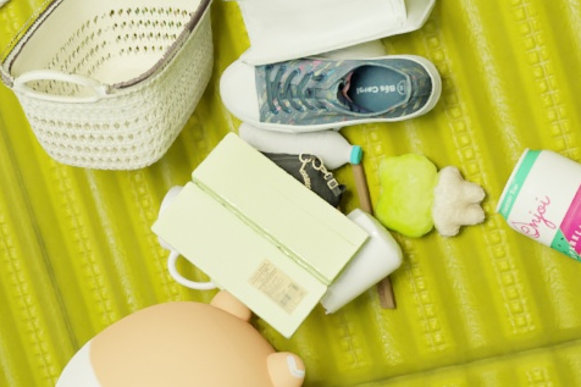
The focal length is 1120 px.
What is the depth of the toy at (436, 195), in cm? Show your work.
Opposite edges: (374, 195), (485, 195)
Real size across the view ≈ 11.8 cm
Size in the image = 485 − 374 = 111 px
Distance from the camera = focal length × real size ÷ size in the image = 1120 × 11.8 ÷ 111 = 119.1 cm
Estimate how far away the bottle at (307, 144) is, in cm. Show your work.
Opposite edges: (238, 128), (361, 157)
Real size across the view ≈ 13.8 cm
Size in the image = √((361 − 238)² + (157 − 128)²) = 126 px
Distance from the camera = focal length × real size ÷ size in the image = 1120 × 13.8 ÷ 126 = 122.7 cm
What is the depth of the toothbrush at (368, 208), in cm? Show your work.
Opposite edges: (357, 162), (389, 309)
Real size across the view ≈ 16.6 cm
Size in the image = √((389 − 357)² + (309 − 162)²) = 150 px
Distance from the camera = focal length × real size ÷ size in the image = 1120 × 16.6 ÷ 150 = 123.9 cm
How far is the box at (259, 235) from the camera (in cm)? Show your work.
Opposite edges: (169, 193), (318, 303)
Real size across the view ≈ 18.9 cm
Size in the image = √((318 − 169)² + (303 − 193)²) = 185 px
Distance from the camera = focal length × real size ÷ size in the image = 1120 × 18.9 ÷ 185 = 114.4 cm
